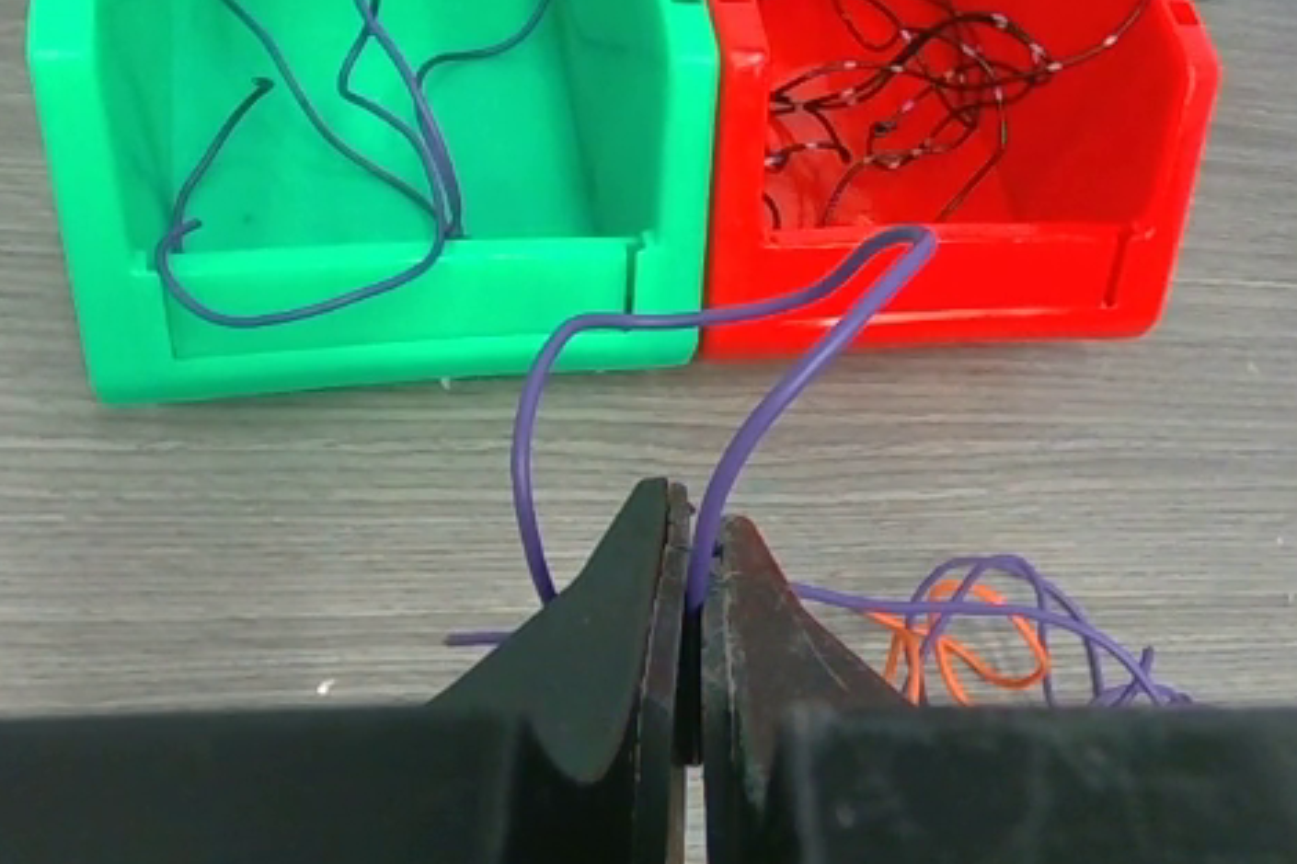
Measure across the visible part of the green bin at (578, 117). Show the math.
Physical size ≈ 12.0 cm
Opposite edges: (31, 63), (716, 63)
Size in the image = 716 - 31 = 685 px
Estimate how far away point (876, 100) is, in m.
0.341
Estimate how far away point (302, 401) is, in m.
0.263
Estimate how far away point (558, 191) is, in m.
0.301
